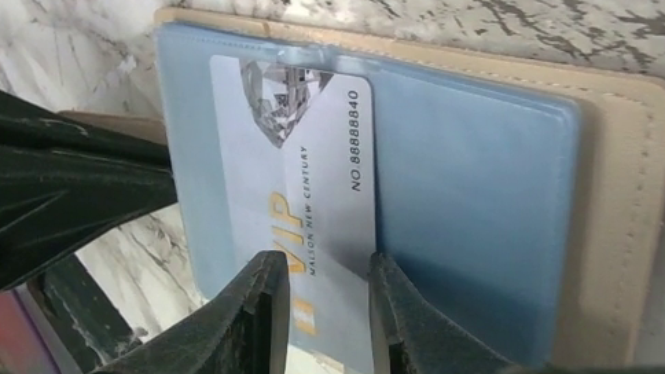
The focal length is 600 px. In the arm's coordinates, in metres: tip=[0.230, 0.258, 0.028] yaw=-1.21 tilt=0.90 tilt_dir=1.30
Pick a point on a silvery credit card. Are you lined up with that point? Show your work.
Silvery credit card: at (305, 151)
Spot straight below the gripper: (345, 256)
Gap right in the image ≈ -0.012 m
Gap up in the image ≈ 0.026 m
Image right, in the arm's axes = (cos(yaw), sin(yaw)) = (cos(-1.21), sin(-1.21)) = (0.353, -0.936)
Image up, in the arm's axes = (-sin(yaw), cos(yaw)) = (0.936, 0.353)
Move = gap right × image right + gap up × image up = -0.012 × (0.353, -0.936) + 0.026 × (0.936, 0.353) = (0.020, 0.020) m
New position = tip + move = (0.230, 0.258) + (0.020, 0.020) = (0.250, 0.278) m
Distance to move = √(0.020² + 0.020²) = 0.028 m
Lined up (within 0.02 m)? 0.028 ≥ 0.02, so no
